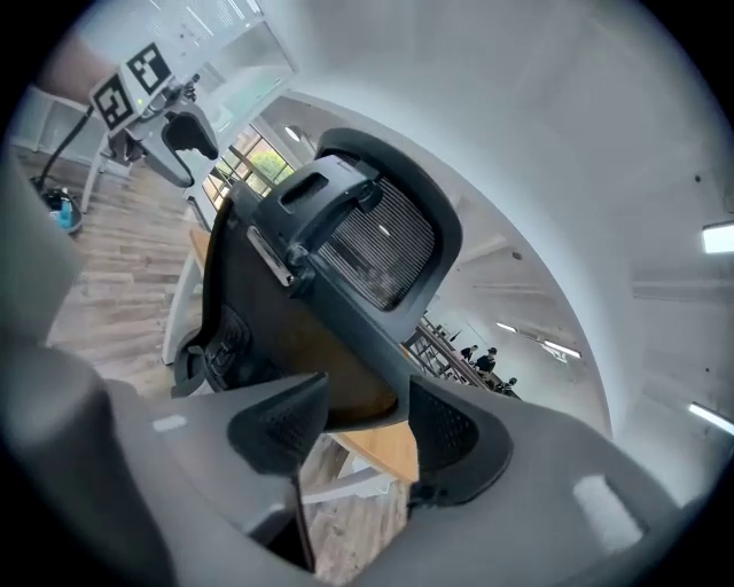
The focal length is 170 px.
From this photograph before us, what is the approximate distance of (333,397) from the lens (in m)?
0.25

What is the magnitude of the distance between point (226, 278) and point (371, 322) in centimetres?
34.9

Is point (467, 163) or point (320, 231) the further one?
point (467, 163)

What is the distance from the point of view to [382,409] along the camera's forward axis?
20.6 centimetres

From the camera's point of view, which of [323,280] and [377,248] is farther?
[377,248]

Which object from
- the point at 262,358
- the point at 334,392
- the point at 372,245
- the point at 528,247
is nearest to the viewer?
the point at 372,245

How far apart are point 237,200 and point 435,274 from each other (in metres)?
0.32

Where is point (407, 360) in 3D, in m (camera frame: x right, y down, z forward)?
(0.043, 0.076, 0.178)

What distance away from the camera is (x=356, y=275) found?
21.9cm

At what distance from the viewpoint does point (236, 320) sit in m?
0.33

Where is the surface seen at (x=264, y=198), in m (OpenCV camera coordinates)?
(-0.105, -0.093, 0.147)

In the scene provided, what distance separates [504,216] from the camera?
46.63 inches

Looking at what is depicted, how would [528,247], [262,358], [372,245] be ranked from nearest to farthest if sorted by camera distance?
[372,245] → [262,358] → [528,247]

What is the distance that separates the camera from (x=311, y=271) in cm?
17.0

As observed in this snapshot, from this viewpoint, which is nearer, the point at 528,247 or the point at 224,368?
the point at 224,368

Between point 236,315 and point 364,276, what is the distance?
1.045 feet

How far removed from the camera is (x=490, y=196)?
1184 mm

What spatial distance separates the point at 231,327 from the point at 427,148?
1.87 m

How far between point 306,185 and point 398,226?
0.11 m

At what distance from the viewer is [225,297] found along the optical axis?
337 mm

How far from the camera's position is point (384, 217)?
0.646 ft

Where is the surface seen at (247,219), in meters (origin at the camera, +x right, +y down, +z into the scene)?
(-0.174, -0.103, 0.208)

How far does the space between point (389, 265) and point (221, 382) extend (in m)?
0.41
